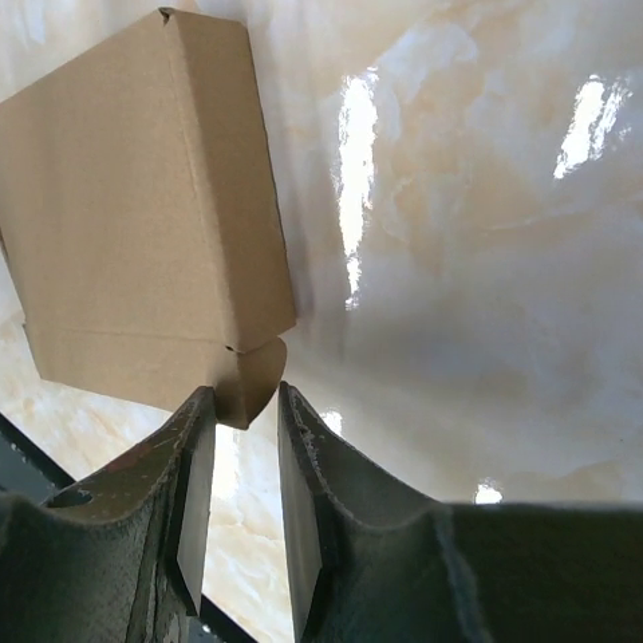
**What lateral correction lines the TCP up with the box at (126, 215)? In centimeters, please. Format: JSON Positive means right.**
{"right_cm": -3.4}

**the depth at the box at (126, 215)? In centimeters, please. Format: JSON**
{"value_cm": 14.8}

